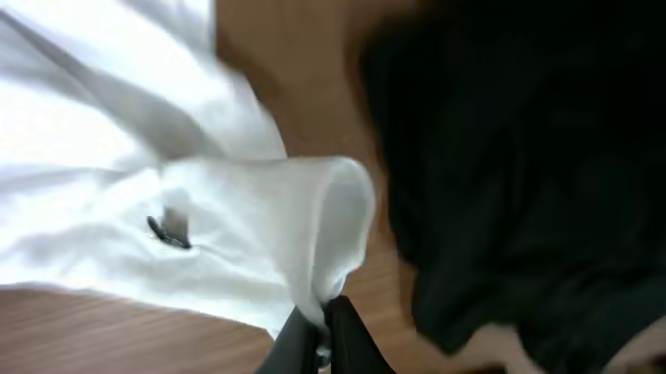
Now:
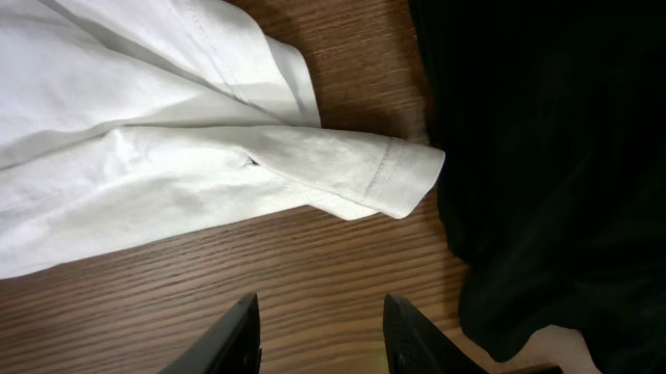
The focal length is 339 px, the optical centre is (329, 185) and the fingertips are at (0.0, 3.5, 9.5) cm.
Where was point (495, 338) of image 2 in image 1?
[443, 332]
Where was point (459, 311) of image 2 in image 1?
[412, 311]
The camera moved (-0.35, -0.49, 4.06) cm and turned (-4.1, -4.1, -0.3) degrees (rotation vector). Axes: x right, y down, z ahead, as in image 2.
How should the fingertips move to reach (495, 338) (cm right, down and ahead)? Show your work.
Same point in image 1: (443, 332)
Lens distortion: small
With the camera's turn undone = (443, 332) rotated by (4.1, 4.1, 0.3) degrees = (466, 308)
Disparity in y = 308 - 338 = -30 px
Pixels from centre = 308 - 185 = 123 px
Depth = (focal length × move down - pixels from centre × move ahead) / disparity = (339 × (-0.49) - 123 × 4.06) / (-30) = (-166.11 - 499.38) / (-30) = -665.49 / (-30) = 22.2 cm
Right of the camera ≈ 11.0 cm
Down from the camera ≈ 10.1 cm
From the fingertips = (right, down, depth) - fingertips = (11.0, 10.1, 22.2) - (0.0, 3.5, 9.5) = (11.0, 6.6, 12.7) cm
Would the fingertips close on that exact spot? no
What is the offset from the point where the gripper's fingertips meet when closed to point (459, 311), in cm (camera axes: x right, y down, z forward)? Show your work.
Same point in image 1: (412, 311)
Lens distortion: small
With the camera's turn undone = (412, 311) rotated by (4.1, 4.1, 0.3) degrees = (435, 287)
Disparity in x = 435 - 459 = -24 px
Pixels from centre = 435 - 329 = 106 px
Depth = (focal length × move right - pixels from centre × move ahead) / disparity = (339 × (-0.35) - 106 × 4.06) / (-24) = (-118.65 - 430.36) / (-24) = -549.01 / (-24) = 22.9 cm
Right of the camera = (x - centre x) × depth / focal length = (459 - 329) × 22.9 / 339 = 8.8 cm
Down from the camera = (y - centre y) × depth / focal length = (311 - 185) × 22.9 / 339 = 8.5 cm
From the fingertips = (right, down, depth) - fingertips = (8.8, 8.5, 22.9) - (0.0, 3.5, 9.5) = (8.8, 5.0, 13.4) cm
Would the fingertips close on that exact spot? no
